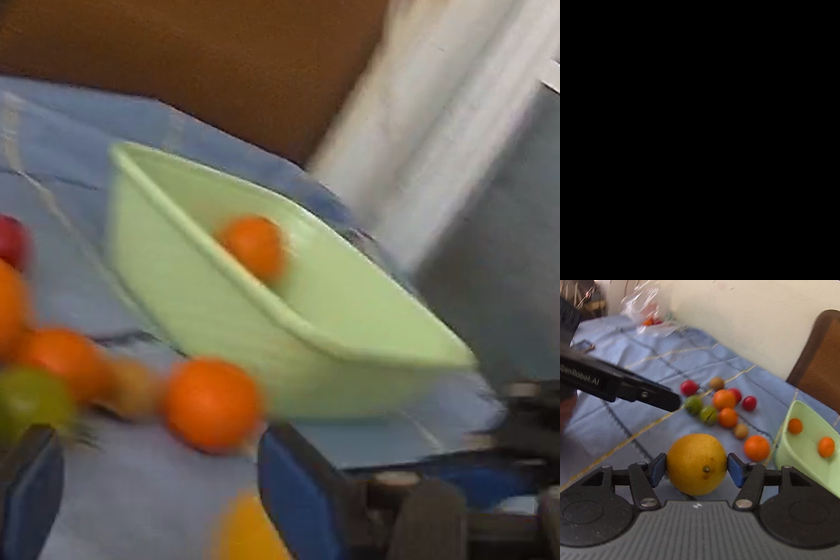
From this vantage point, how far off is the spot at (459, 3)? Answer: 722 mm.
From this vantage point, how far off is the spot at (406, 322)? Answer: 454 mm.
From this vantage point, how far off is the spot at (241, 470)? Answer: 293 mm.
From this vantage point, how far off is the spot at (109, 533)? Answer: 218 mm.
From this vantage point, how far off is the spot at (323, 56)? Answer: 657 mm.
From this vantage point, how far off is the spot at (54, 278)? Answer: 331 mm.
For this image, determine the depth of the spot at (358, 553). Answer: 99 mm.
